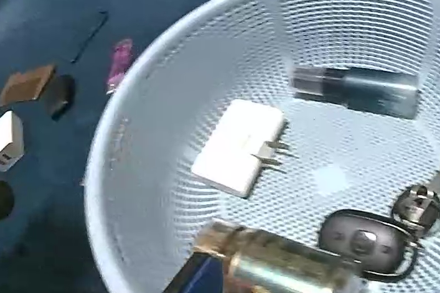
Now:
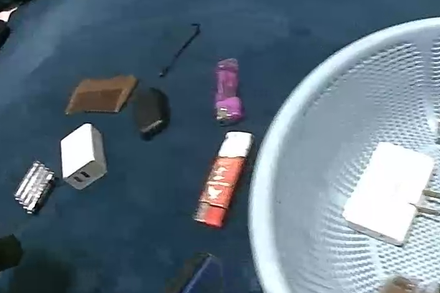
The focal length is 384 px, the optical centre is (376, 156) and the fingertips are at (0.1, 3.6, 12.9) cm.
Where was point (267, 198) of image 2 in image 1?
[101, 156]
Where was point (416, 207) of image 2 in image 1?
[259, 159]
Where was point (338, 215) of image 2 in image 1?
[188, 170]
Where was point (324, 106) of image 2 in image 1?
[172, 67]
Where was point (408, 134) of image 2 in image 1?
[268, 90]
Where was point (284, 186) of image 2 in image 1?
[124, 144]
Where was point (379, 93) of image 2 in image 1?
[233, 51]
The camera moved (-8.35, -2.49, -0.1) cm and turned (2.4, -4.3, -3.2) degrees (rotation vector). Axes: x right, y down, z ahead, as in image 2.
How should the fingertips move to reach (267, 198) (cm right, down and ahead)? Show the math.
Match in image 1: (101, 156)
Lens distortion: too large to triangulate
Depth ≈ 18.6 cm
Right of the camera = (x - centre x) · depth / focal length = (267 - 376) · 18.6 / 384 = -5.3 cm
Down from the camera = (y - centre y) · depth / focal length = (198 - 156) · 18.6 / 384 = 2.0 cm
Offset = (right, down, depth) - fingertips = (-5.3, 2.0, 18.6) - (0.1, 3.6, 12.9) = (-5.4, -1.6, 5.7) cm
Between the fingers? no
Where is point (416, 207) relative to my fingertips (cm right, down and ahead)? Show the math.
Match in image 1: (259, 159)
Lens distortion: small
Corrected for the turn = (259, 159) rotated by (-2.4, 4.3, 3.2) degrees = (289, 169)
Disparity in x = 289 - 416 = -127 px
Pixels from centre = 289 - 376 = -87 px
Depth = (focal length · move right - pixels from centre · move ahead) / disparity = (384 · (-8.35) - (-87) · (-0.1)) / (-127) = (-3206.4 - 8.7) / (-127) = -3215.1 / (-127) = 25.3 cm
Right of the camera = (x - centre x) · depth / focal length = (416 - 376) · 25.3 / 384 = 2.6 cm
Down from the camera = (y - centre y) · depth / focal length = (207 - 156) · 25.3 / 384 = 3.4 cm
Offset = (right, down, depth) - fingertips = (2.6, 3.4, 25.3) - (0.1, 3.6, 12.9) = (2.5, -0.2, 12.4) cm
Between the fingers? no
